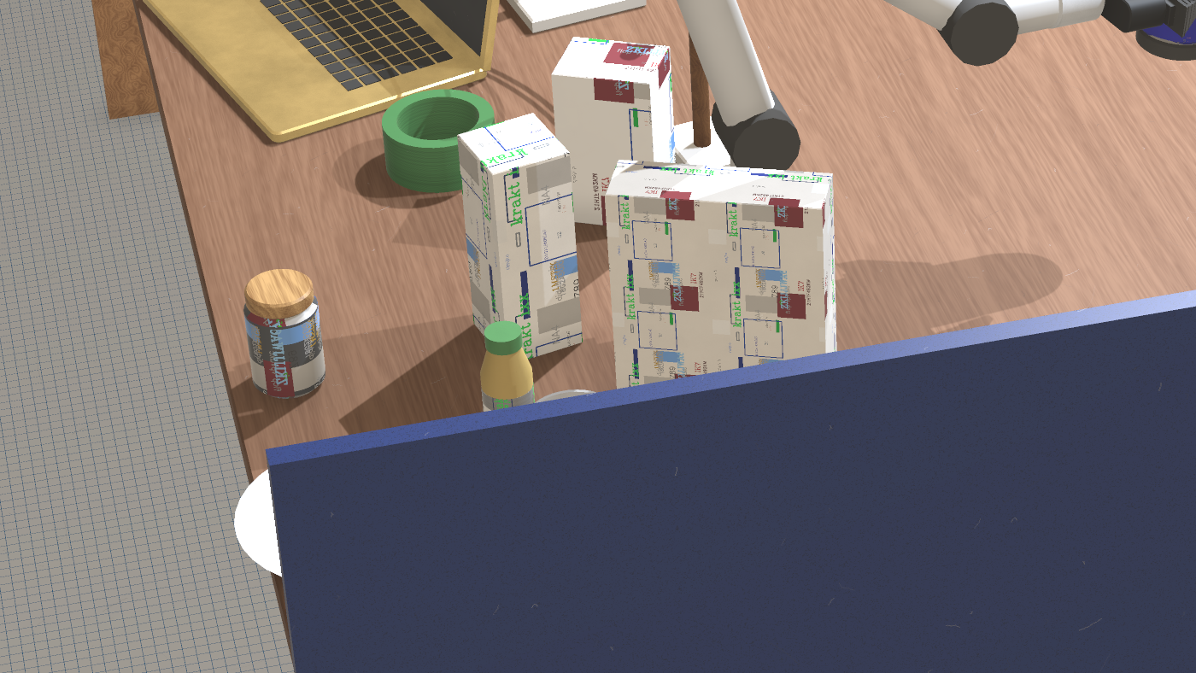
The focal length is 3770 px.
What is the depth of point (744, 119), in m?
3.08
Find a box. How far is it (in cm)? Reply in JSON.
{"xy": [521, 232], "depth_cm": 313.2}
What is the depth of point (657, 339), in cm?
308.4
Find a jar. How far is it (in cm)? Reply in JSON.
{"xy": [284, 334], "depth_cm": 313.2}
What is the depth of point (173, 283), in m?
4.58
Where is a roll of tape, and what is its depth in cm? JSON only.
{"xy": [430, 137], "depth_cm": 350.1}
